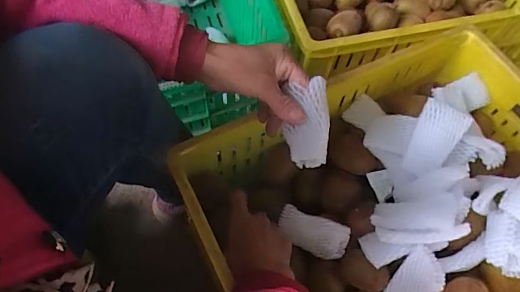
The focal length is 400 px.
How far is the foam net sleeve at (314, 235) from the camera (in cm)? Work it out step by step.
Edges: (278, 220), (346, 247)
Real size ≈ 9.5 cm
Size in the image = √((346 − 278)² + (247 − 220)²) = 73 px
Distance = focal length × real size ÷ size in the image = 400 × 9.5 ÷ 73 = 52.1 cm
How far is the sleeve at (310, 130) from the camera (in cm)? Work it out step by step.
Edges: (312, 77), (316, 167)
Real size ≈ 9.2 cm
Size in the image = √((316 − 312)² + (167 − 77)²) = 90 px
Distance = focal length × real size ÷ size in the image = 400 × 9.2 ÷ 90 = 40.9 cm
